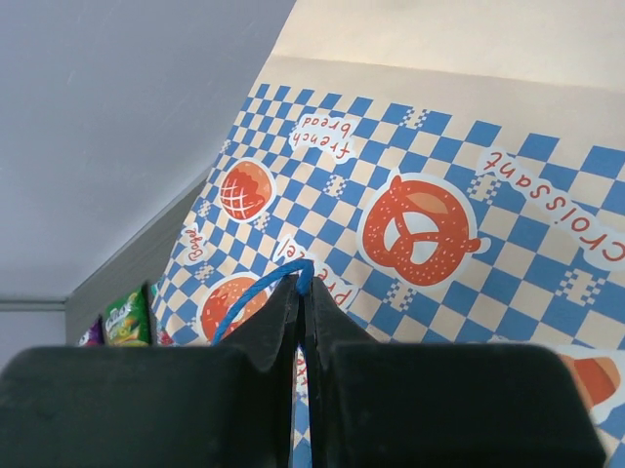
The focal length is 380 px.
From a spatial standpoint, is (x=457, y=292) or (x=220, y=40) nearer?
(x=457, y=292)

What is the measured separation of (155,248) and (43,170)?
0.205 metres

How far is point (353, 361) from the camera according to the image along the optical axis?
0.039 metres

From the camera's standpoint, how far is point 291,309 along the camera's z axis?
111 mm

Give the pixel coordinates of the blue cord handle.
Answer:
(251, 290)

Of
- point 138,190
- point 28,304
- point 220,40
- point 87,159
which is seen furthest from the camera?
point 28,304

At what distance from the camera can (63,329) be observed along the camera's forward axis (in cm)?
91.0

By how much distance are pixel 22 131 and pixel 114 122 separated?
10.7 centimetres

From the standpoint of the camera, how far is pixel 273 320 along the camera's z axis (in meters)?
0.097

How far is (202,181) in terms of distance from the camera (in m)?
0.602

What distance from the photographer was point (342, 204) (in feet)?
0.643

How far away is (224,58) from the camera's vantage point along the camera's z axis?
44.5 cm

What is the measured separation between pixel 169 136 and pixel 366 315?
457mm

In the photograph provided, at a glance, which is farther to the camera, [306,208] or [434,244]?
[306,208]

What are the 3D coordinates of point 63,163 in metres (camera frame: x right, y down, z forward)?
(-0.341, -0.106, 0.533)

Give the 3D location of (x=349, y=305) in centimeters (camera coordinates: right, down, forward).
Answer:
(2.0, 3.2, 18.3)

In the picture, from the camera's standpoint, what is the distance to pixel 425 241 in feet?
0.555

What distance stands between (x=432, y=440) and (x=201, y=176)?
61.6 cm
